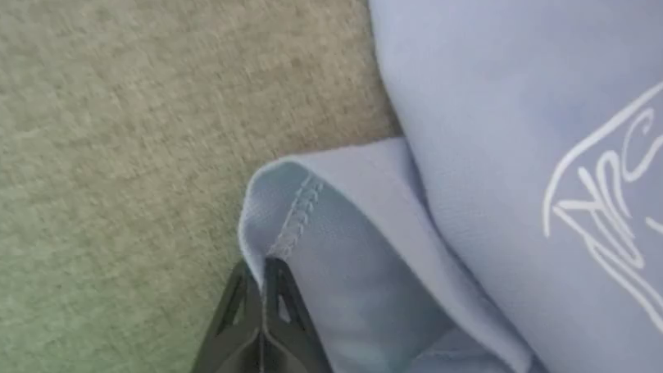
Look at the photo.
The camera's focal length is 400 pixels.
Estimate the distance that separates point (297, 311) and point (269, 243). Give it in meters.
Approximately 0.020 meters.
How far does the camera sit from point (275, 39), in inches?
Approximately 4.1 inches.
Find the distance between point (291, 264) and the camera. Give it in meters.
Approximately 0.097 meters.
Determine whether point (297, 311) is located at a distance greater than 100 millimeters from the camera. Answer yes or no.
No.
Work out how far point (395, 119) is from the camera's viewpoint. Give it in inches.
Approximately 4.5 inches.
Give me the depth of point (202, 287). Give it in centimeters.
Approximately 9.4 centimeters.
